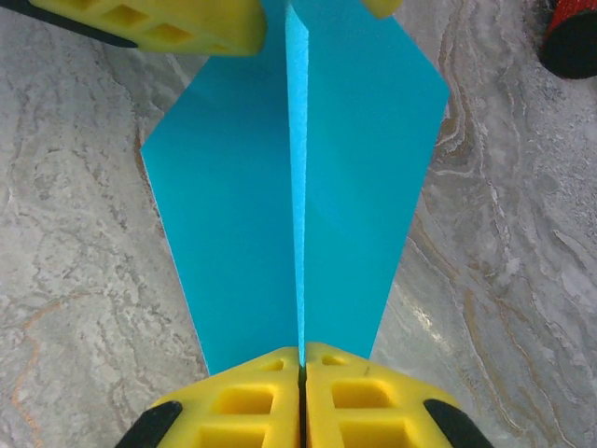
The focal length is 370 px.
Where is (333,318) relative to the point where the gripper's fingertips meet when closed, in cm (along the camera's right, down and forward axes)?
(1.0, -0.4, 2.7)

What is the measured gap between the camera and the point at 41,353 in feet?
0.32

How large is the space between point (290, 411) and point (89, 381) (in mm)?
67

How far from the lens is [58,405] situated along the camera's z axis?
94mm

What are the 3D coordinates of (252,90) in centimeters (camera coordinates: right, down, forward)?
(-1.8, -5.1, 13.7)

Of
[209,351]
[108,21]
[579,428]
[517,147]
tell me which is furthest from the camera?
[517,147]

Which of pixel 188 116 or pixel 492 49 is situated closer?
pixel 188 116

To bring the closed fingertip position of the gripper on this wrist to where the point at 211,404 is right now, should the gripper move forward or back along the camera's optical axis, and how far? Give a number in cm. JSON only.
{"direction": "back", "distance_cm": 2.8}

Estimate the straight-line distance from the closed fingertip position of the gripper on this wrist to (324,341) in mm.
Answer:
25

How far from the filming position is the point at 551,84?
7.83 inches

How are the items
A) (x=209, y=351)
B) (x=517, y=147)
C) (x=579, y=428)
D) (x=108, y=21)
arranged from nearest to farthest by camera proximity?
(x=108, y=21) → (x=209, y=351) → (x=579, y=428) → (x=517, y=147)

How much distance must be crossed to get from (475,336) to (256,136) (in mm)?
110

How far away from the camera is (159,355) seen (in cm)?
10.4

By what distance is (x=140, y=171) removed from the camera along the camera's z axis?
0.390ft

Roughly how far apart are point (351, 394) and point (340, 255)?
6.0 cm

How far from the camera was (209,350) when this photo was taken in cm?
10.8

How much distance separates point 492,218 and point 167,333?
0.14 meters

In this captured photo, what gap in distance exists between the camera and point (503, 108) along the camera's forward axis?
18.1 cm

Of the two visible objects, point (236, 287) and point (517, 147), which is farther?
point (517, 147)

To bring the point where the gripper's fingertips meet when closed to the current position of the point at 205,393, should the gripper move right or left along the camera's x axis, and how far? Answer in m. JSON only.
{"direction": "left", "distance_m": 0.019}

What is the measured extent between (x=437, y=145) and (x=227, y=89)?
0.09 m

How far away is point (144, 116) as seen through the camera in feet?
0.41

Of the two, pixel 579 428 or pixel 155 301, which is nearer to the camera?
pixel 155 301

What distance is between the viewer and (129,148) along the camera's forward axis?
12.0 centimetres

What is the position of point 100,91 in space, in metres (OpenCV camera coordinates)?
(-0.068, -0.045, 0.123)

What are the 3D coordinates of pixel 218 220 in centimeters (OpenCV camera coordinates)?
(-2.7, -0.1, 12.1)
